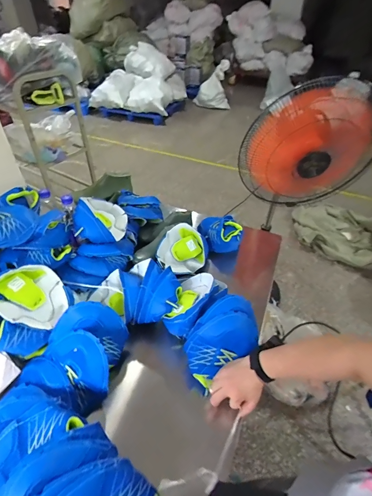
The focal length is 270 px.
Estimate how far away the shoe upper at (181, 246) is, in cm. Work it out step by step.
Endpoints: (156, 252), (207, 252)
Actual size: about 17.1 cm
Apparent size = 207 - 156 = 51 px
Depth = focal length * actual size / apparent size = 270 * 17.1 / 51 = 90.5 cm
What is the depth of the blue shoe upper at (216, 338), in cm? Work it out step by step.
Endpoints: (189, 370), (252, 309)
Actual size: about 20.3 cm
Apparent size = sqrt((252 - 189)^2 + (370 - 309)^2) = 88 px
Depth = focal length * actual size / apparent size = 270 * 20.3 / 88 = 62.3 cm
